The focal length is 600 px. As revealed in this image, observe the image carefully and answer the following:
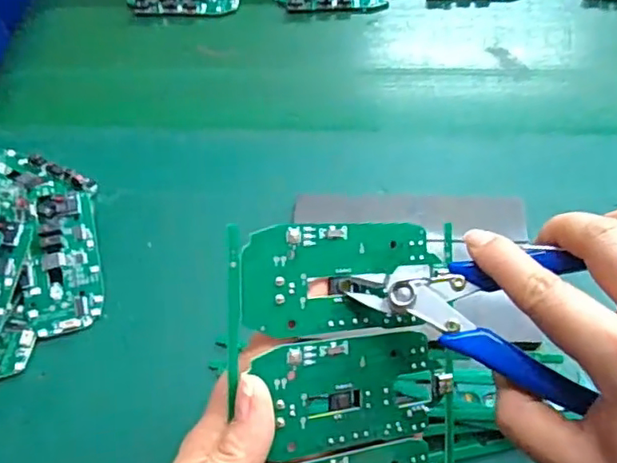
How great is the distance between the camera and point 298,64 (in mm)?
482

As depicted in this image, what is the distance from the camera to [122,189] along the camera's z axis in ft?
1.369

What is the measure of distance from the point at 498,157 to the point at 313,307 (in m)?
0.237

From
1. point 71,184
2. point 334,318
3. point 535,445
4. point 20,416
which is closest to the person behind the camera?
point 535,445

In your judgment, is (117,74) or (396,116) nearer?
(396,116)

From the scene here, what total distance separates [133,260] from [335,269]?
0.609 feet

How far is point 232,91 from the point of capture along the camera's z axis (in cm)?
47.2

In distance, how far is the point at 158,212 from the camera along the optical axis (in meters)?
0.411

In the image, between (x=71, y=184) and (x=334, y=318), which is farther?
(x=71, y=184)

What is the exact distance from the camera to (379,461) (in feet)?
0.868

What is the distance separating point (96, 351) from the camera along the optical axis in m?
0.371

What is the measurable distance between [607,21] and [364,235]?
0.367 metres

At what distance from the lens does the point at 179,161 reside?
1.421 feet

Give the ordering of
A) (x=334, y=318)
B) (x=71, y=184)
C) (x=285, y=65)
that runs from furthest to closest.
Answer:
(x=285, y=65) > (x=71, y=184) > (x=334, y=318)

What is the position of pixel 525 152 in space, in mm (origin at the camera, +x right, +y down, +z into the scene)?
(159, -58, 426)

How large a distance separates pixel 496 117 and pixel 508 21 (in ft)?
0.346

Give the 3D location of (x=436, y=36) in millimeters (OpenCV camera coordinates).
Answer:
(106, -161, 482)

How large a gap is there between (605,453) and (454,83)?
0.319m

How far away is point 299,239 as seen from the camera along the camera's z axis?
24.5cm

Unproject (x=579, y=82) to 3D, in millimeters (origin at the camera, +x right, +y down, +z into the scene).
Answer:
(211, -116, 449)

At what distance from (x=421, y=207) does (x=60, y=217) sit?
9.14 inches

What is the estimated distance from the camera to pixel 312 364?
24.9 centimetres

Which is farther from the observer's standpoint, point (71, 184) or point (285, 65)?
point (285, 65)
